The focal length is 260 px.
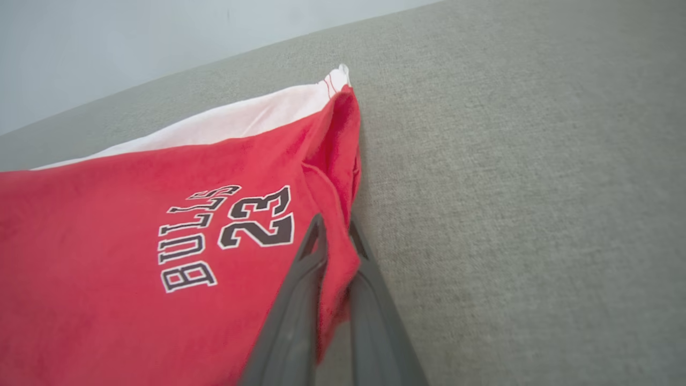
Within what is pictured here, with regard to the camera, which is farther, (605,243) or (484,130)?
(484,130)

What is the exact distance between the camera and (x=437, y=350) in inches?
3.73

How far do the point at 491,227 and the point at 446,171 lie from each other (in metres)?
0.035

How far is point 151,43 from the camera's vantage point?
411 mm

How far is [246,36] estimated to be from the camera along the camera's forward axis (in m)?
0.409

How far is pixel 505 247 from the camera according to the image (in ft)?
0.350

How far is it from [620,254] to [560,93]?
0.096 meters

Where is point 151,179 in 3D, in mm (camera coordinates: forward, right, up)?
(150, -112, 20)

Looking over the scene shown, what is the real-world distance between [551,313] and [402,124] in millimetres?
116

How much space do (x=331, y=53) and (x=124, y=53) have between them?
42.8 cm

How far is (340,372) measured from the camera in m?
0.097

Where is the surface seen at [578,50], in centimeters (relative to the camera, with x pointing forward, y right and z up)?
(15.9, 15.1, 10.6)

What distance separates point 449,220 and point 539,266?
0.038 meters

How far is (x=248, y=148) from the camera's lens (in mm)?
150

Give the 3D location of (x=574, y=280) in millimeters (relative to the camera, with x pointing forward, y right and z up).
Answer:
(96, 87, -25)

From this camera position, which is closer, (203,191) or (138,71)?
(203,191)

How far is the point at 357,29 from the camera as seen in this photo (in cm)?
25.0

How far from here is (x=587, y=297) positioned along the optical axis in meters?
0.092

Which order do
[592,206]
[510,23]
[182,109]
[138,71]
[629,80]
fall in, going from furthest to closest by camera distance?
[138,71], [182,109], [510,23], [629,80], [592,206]

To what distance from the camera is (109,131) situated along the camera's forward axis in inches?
9.75

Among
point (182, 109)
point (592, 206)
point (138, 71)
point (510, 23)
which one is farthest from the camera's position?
point (138, 71)

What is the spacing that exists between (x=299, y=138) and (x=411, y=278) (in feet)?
0.300

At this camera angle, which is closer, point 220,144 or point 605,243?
point 605,243
